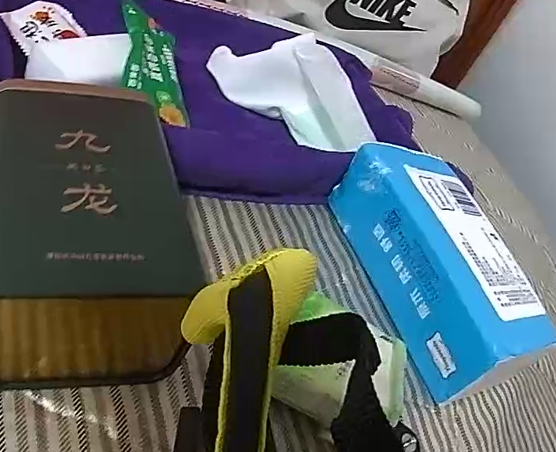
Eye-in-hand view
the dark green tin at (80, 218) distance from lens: 149 millimeters
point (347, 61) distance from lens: 470 millimeters
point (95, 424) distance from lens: 164 millimeters
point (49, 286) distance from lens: 127 millimeters
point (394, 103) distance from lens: 567 millimeters
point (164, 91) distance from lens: 281 millimeters
